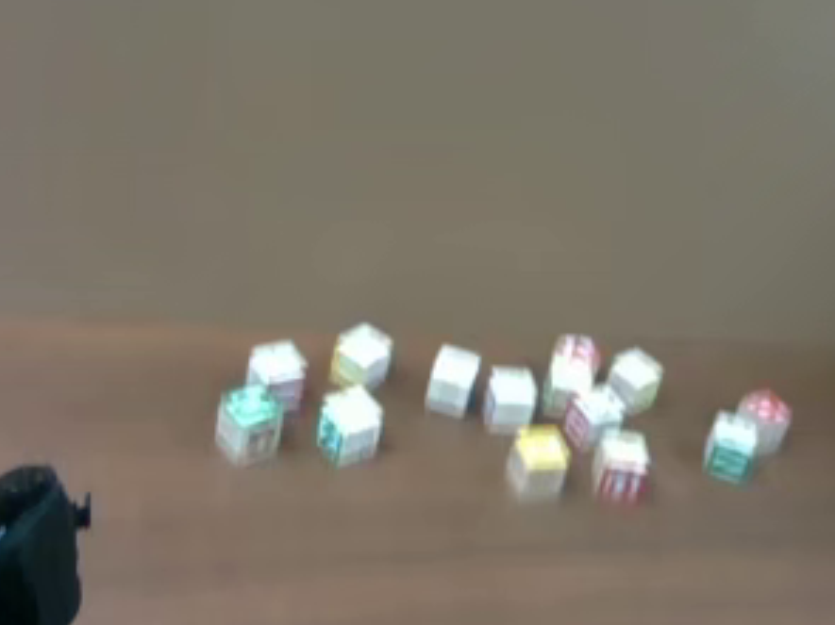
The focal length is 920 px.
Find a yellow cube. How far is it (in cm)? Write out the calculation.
Position in the image: (542, 462)
Edge pixels: (539, 425), (539, 501)
Apparent span = 501 - 425 = 76 px
Actual span ≈ 5.0 cm
Distance from the camera = focal length · actual span / apparent span = 920 · 5.0 / 76 = 60.5 cm
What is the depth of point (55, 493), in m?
0.091
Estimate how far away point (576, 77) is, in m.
0.676
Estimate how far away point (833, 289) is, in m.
0.851
